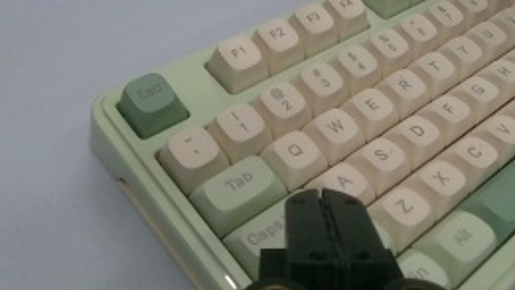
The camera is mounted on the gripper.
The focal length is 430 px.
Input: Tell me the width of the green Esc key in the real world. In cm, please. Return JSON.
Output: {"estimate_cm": 1.9}
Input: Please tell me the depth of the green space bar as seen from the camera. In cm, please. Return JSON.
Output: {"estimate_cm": 14.1}
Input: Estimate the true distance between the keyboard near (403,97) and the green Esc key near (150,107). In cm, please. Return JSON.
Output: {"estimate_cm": 9.3}
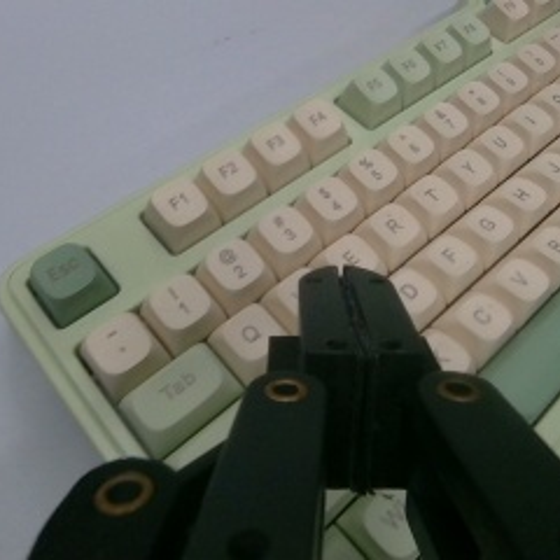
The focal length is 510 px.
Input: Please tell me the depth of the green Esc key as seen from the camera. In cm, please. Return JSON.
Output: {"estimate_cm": 13.5}
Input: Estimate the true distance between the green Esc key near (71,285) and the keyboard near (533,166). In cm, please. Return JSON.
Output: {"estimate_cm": 15.4}
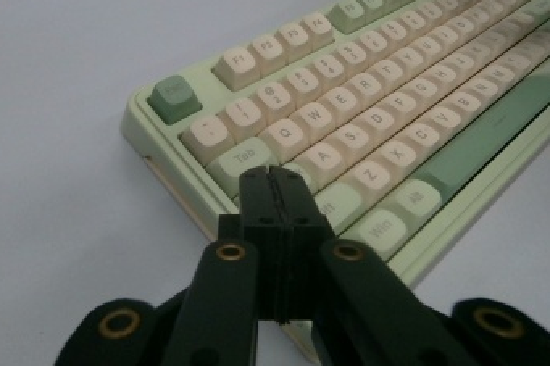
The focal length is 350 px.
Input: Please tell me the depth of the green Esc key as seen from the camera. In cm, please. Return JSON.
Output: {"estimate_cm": 15.5}
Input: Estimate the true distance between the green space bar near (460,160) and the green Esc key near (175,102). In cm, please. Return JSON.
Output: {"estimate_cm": 12.9}
